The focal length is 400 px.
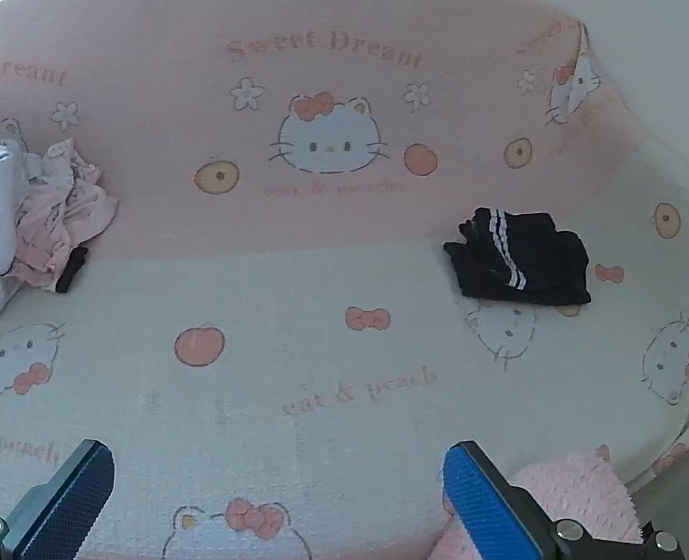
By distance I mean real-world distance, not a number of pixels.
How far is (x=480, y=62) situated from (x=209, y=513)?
80.2 centimetres

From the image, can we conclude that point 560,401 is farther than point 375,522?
Yes

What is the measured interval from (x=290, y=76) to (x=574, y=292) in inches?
22.55

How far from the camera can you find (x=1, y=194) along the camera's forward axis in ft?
1.295

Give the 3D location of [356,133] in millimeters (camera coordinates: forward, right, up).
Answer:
(687, 29, 259)

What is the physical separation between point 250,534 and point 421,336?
0.316 meters

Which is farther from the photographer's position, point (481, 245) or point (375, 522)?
point (481, 245)

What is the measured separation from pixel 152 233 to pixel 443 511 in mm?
563

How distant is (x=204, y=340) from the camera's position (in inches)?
18.13

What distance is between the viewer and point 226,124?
0.631 metres

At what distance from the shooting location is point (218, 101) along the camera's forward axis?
0.607 meters

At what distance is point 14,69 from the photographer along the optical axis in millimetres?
454

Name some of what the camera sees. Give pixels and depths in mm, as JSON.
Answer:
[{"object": "sofa", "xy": [277, 374], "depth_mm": 441}]

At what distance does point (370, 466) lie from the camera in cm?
37.8

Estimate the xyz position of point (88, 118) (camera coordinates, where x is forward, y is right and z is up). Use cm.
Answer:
(55.7, -42.1, 29.8)

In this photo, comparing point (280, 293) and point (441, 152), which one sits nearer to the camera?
point (280, 293)

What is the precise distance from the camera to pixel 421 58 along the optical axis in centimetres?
63.3

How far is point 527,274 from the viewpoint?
568mm
